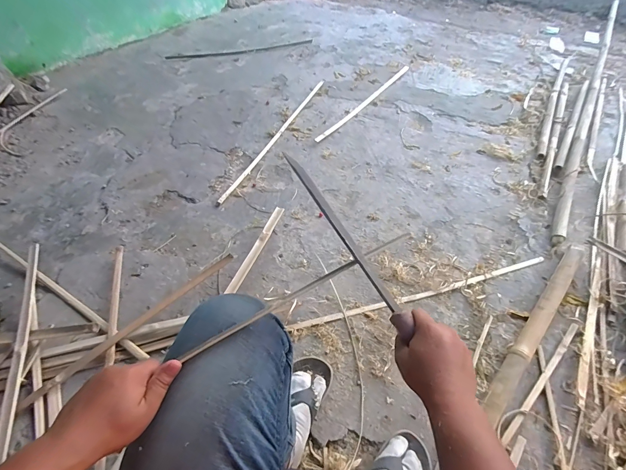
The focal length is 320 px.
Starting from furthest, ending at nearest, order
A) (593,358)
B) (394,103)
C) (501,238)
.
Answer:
(394,103)
(501,238)
(593,358)

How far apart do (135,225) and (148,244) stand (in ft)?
0.368

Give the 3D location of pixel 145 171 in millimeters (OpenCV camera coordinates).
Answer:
(-697, -262, 1320)

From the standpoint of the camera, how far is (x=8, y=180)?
4.440ft

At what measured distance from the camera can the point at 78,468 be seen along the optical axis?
32.2 centimetres

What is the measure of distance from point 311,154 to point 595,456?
126.8cm

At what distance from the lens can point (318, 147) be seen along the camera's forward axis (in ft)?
4.756

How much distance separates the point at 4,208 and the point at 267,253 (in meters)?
1.058

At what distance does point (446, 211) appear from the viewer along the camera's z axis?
116.1 cm

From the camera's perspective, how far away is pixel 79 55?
219.3cm

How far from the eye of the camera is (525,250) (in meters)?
1.049

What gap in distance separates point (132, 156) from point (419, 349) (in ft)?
4.771

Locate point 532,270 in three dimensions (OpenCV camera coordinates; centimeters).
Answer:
(68.7, 11.1, 99.4)

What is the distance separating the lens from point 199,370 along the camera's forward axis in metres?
0.404

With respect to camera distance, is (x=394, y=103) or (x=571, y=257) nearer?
(x=571, y=257)

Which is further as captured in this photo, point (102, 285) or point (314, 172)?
point (314, 172)

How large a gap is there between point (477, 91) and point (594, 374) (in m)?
1.573

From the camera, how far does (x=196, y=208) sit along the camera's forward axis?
1.188m

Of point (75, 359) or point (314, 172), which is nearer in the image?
point (75, 359)

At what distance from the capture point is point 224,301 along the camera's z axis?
47.0 cm

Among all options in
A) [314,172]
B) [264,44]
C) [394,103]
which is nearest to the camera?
[314,172]

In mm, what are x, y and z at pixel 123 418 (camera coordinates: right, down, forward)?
(-208, 201, 349)

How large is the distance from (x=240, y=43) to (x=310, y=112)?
1.262 metres
